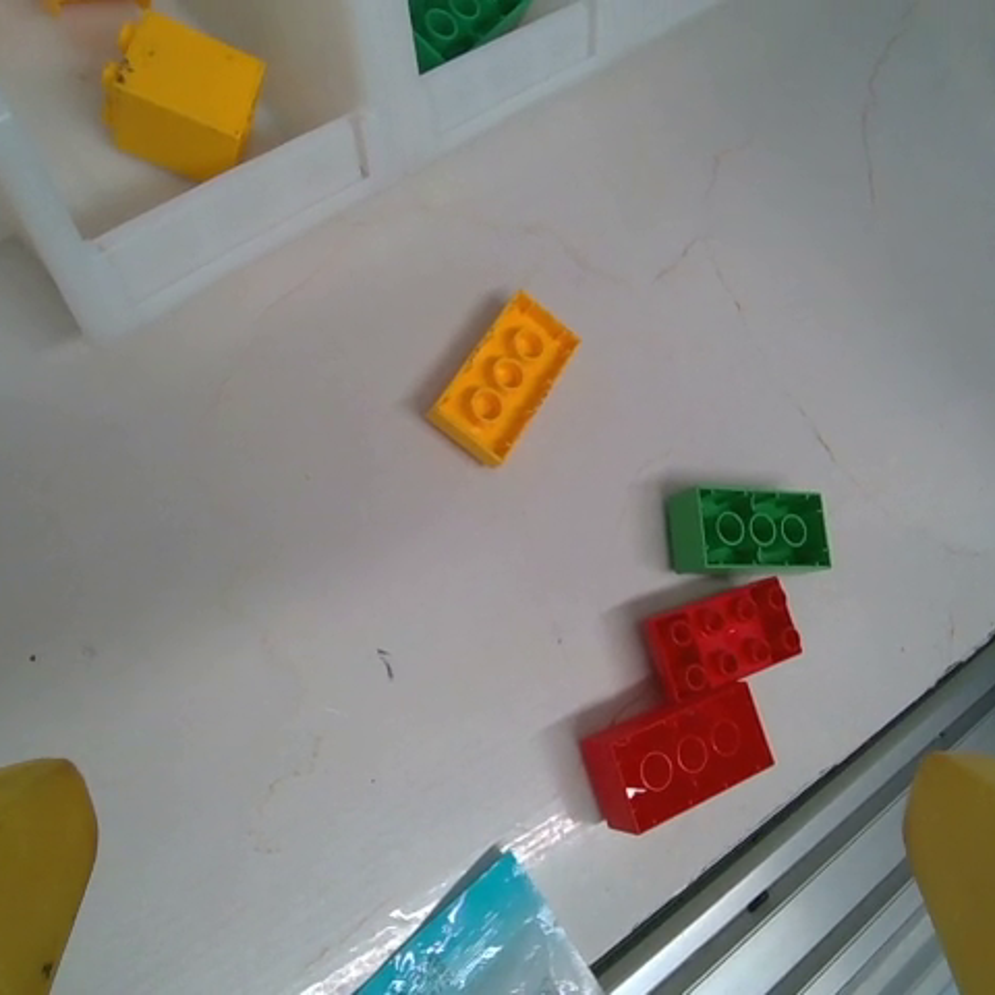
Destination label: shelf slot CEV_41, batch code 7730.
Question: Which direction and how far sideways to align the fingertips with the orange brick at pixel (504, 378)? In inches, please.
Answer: 0.2 inches to the right

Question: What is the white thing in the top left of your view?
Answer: It is a white tray with compartments.

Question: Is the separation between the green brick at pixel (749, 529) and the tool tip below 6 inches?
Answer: no

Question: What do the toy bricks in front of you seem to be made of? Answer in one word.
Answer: Plastic

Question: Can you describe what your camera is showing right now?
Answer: Several coloured toy bricks lie on a scuffed pale surface, with a white divided tray holding more bricks at the top and a shiny blue and clear plastic item at the bottom.

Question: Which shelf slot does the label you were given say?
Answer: The label says shelf slot CEV_41.

